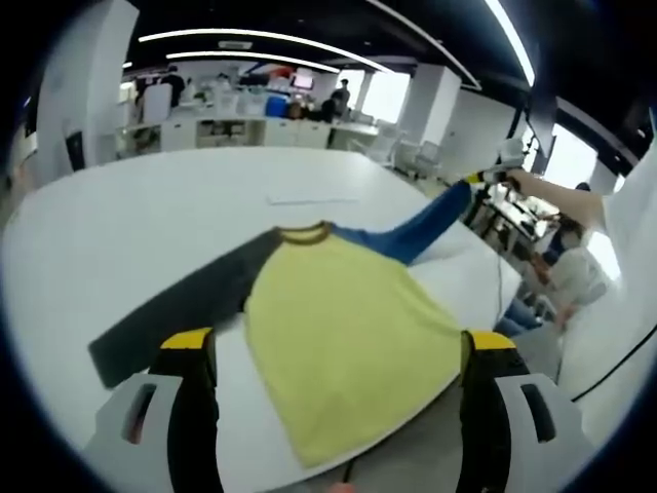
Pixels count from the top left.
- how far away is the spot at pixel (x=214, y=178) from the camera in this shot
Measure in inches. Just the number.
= 24.6
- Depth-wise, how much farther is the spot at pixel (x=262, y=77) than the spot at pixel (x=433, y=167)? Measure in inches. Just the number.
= 46.6
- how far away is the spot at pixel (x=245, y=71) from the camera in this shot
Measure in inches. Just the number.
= 179.8
